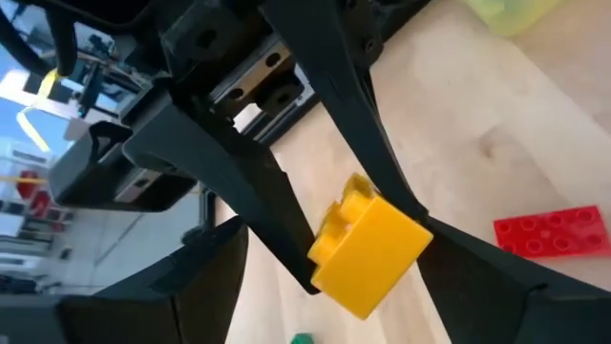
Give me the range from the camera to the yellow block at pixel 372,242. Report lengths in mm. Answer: 87 mm
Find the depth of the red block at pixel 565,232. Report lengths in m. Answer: 0.207 m
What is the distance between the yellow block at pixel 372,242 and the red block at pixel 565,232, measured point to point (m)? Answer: 0.198 m
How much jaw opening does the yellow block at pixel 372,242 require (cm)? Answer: 2.9 cm
